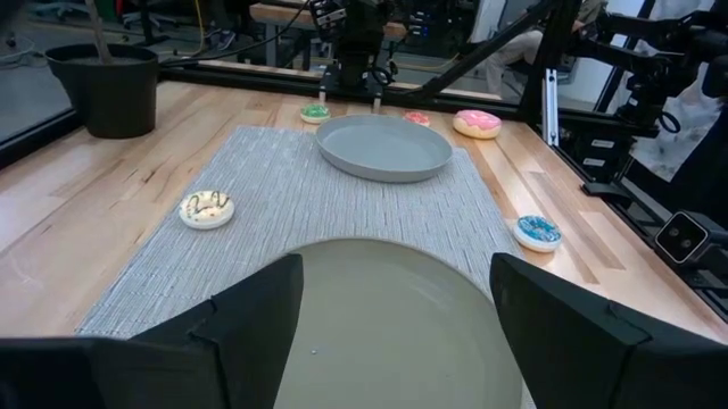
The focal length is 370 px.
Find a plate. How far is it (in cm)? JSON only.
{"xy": [382, 148], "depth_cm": 55.3}
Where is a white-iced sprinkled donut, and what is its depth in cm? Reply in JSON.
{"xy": [206, 206], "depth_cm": 35.3}
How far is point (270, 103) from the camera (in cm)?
66.8
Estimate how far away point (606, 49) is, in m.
0.70
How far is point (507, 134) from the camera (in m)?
0.69
